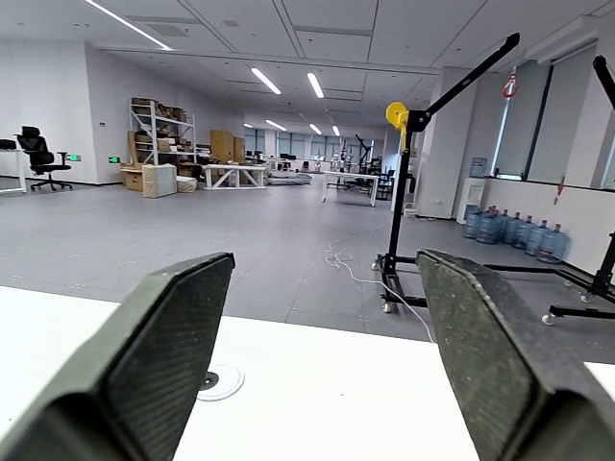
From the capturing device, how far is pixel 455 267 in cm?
7.7

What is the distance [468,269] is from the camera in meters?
0.073

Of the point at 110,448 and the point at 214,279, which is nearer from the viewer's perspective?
the point at 110,448

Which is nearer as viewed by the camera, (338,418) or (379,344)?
(338,418)

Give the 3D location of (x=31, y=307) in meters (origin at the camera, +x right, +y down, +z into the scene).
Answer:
(-0.456, 0.101, 0.461)

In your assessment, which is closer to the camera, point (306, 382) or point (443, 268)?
point (443, 268)

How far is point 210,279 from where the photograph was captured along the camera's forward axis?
0.280ft

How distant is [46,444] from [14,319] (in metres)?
0.563

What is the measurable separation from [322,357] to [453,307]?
0.362 meters

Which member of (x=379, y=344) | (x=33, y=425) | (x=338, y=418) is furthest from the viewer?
(x=379, y=344)

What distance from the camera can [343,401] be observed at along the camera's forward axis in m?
0.337

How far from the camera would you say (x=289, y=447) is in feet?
0.921

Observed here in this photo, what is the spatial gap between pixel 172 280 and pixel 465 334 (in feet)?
0.234

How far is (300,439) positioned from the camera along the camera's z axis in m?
0.289

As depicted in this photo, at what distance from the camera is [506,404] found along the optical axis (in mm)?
57

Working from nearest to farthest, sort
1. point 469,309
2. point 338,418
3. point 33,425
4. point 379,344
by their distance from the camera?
point 33,425, point 469,309, point 338,418, point 379,344

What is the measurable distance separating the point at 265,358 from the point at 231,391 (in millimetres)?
66

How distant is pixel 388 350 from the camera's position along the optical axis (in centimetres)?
43.6

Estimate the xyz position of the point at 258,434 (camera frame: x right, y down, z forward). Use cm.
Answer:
(-5.9, 18.9, 29.0)

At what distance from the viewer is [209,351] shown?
0.281 feet

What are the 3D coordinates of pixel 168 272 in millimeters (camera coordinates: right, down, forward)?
(-37, 7, 73)

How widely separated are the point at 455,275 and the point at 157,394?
2.95 inches

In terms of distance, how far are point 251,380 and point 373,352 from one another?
177 millimetres
